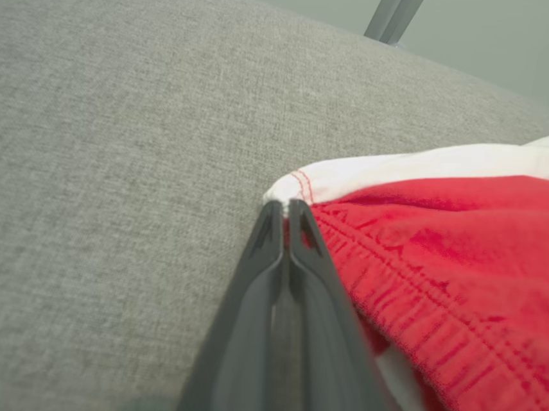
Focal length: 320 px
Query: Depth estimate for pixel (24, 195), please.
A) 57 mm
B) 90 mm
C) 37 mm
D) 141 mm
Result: B) 90 mm
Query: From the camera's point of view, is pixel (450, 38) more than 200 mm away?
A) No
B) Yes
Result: B) Yes
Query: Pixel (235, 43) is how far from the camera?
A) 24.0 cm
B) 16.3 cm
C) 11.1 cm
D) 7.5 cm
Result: B) 16.3 cm
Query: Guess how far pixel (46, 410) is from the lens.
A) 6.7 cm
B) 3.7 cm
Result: A) 6.7 cm
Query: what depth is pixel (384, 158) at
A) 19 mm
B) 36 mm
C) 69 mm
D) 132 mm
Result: D) 132 mm
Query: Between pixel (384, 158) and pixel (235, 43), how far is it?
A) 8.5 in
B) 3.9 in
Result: B) 3.9 in
